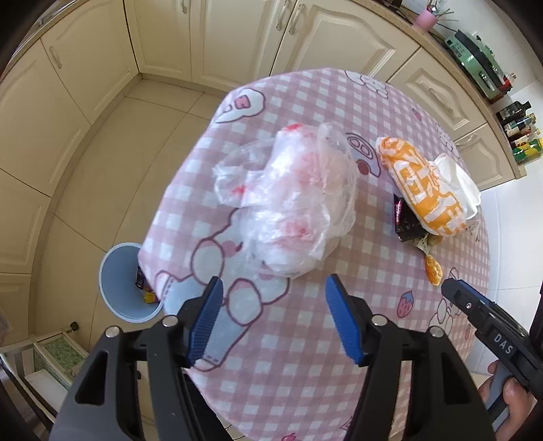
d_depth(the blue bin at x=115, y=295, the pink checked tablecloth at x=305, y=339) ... 0.370 m
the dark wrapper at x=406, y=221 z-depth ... 0.187 m
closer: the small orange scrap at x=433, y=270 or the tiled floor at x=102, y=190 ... the small orange scrap
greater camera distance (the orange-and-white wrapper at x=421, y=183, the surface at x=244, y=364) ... the orange-and-white wrapper at x=421, y=183
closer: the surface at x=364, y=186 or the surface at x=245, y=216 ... the surface at x=245, y=216
